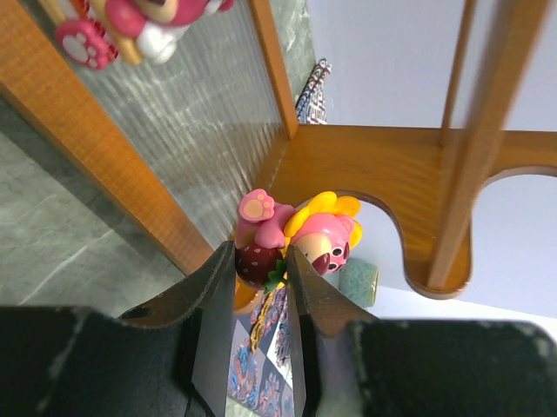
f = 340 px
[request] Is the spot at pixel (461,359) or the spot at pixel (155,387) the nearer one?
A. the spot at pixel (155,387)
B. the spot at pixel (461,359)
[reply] B
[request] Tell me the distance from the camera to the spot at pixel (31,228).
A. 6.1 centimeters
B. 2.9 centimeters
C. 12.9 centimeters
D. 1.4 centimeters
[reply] C
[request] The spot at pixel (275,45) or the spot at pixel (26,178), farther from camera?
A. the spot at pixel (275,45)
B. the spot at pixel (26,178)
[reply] A
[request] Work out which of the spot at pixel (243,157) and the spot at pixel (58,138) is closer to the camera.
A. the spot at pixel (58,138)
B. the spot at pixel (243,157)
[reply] A
